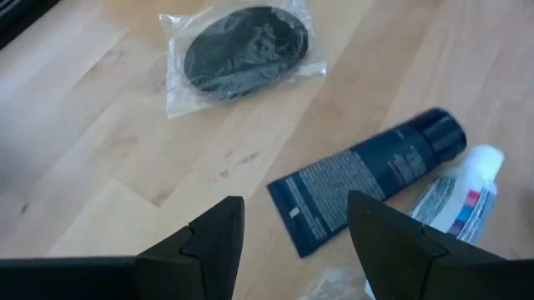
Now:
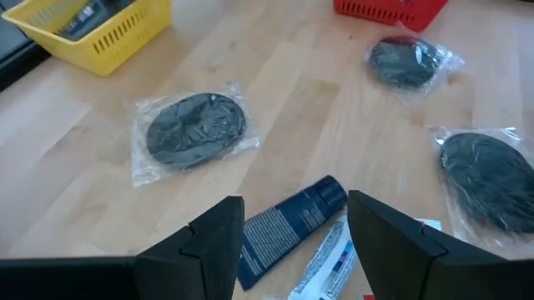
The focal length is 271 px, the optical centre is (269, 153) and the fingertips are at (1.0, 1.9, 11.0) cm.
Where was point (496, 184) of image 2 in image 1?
out of view
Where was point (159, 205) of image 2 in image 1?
[197, 141]
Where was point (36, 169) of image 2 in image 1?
[67, 98]
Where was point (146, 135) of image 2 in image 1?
[183, 58]
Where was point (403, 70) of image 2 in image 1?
out of view
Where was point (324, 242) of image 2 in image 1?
[420, 204]
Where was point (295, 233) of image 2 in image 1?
[379, 187]
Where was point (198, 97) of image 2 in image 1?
[250, 11]
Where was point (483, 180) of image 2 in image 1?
out of view
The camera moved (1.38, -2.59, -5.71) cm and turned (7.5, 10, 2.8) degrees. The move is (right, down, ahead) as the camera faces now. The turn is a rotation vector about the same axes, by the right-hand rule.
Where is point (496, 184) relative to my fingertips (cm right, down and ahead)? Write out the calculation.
Match in image 1: out of view, so can't triangulate
Depth ≈ 22.5 cm
Right of the camera ≈ 19.1 cm
Down from the camera ≈ 2.6 cm
Offset = (right, down, depth) − fingertips = (19.1, 2.6, 22.5) − (1.0, 1.9, 11.0) = (18.1, 0.7, 11.5) cm
Is that point where the fingertips would close? no
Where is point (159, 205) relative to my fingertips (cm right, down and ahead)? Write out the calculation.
Match in image 1: (197, 141)
Lens distortion: small
With the camera's turn undone = (197, 141) rotated by (-7.5, -10, -2.8) degrees = (143, 182)
Disparity in y = 182 − 205 = -23 px
Pixels from centre = 182 − 153 = 29 px
Depth = (focal length × move down − pixels from centre × move ahead) / disparity = (271 × (-2.59) − 29 × (-5.71)) / (-23) = (-701.89 − (-165.59)) / (-23) = -536.3 / (-23) = 23.3 cm
Right of the camera = (x − centre x) × depth / focal length = (159 − 269) × 23.3 / 271 = -9.5 cm
Down from the camera = (y − centre y) × depth / focal length = (205 − 153) × 23.3 / 271 = 4.5 cm
Offset = (right, down, depth) − fingertips = (-9.5, 4.5, 23.3) − (1.0, 1.9, 11.0) = (-10.5, 2.6, 12.3) cm
Is that point where the fingertips would close? no
